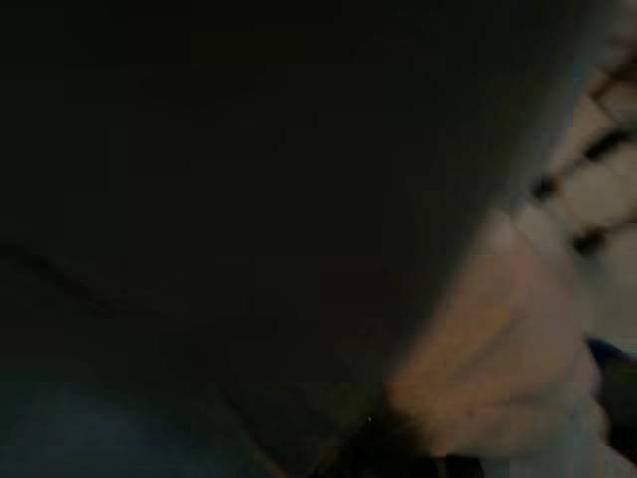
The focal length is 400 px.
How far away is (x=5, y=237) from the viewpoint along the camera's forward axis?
129 millimetres

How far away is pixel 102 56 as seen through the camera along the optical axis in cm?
9.5

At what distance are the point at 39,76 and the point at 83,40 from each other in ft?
0.065

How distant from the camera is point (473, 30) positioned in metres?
0.122

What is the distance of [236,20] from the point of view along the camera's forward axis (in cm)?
11.7

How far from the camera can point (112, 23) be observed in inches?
3.71

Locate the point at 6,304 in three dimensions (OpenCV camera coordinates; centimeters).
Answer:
(-7.9, 1.8, 10.2)

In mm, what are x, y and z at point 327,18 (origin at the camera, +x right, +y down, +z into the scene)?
(3, -63, 118)

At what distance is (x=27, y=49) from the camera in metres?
0.092

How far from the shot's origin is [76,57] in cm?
9.3

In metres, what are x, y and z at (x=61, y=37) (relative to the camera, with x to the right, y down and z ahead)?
(-0.058, -0.045, 0.091)

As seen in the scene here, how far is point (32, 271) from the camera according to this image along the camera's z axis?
11.0 cm

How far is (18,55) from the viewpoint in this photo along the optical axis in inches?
3.74
